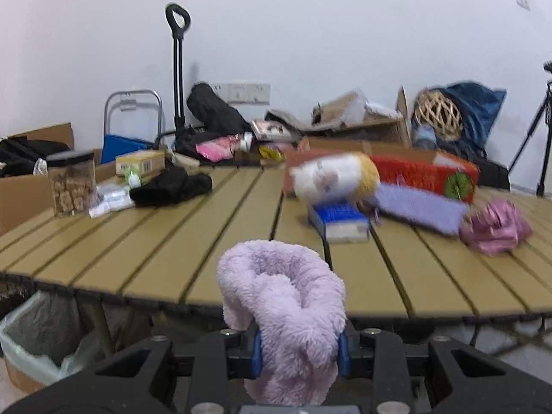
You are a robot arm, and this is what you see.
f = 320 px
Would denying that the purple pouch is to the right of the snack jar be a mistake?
Yes
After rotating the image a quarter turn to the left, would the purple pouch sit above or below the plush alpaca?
Above
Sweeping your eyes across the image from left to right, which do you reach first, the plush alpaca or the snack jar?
The snack jar
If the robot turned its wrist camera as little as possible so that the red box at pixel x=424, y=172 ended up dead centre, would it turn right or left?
Right
